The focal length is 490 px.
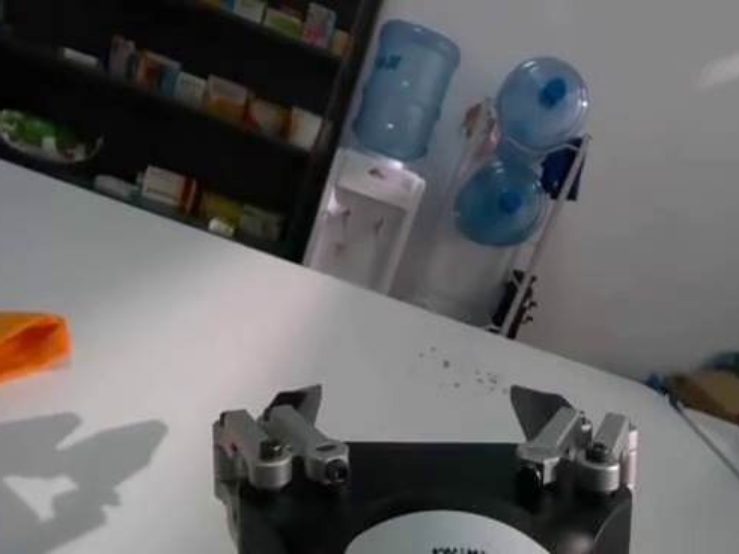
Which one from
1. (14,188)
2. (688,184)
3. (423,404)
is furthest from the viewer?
(688,184)

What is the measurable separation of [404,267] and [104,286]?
1.53m

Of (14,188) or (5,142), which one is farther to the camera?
(5,142)

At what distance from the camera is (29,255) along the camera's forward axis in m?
0.47

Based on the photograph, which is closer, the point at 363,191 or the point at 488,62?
the point at 363,191

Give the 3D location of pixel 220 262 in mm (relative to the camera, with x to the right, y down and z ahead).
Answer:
(-178, -17, 601)

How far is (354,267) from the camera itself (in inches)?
65.84

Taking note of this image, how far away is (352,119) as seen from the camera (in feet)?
5.72

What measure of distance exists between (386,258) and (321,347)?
3.825ft

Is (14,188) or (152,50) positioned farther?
(152,50)

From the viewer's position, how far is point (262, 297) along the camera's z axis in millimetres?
548

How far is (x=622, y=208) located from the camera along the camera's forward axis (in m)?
1.87

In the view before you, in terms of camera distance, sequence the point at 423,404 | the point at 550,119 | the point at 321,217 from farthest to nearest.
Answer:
the point at 321,217 > the point at 550,119 > the point at 423,404

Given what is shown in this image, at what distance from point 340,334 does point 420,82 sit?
3.966 feet

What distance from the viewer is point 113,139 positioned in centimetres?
192.6

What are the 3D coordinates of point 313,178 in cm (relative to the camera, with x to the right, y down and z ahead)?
(-19.0, -34.0, 171.5)

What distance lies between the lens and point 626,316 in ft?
6.58

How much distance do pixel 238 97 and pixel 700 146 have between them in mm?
1708

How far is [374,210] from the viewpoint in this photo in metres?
1.58

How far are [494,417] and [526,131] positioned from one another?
121.0cm

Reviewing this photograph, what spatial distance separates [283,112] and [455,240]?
806 millimetres

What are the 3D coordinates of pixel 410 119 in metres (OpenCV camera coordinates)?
(0.131, -0.500, 1.566)

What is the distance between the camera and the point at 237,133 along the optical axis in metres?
1.87
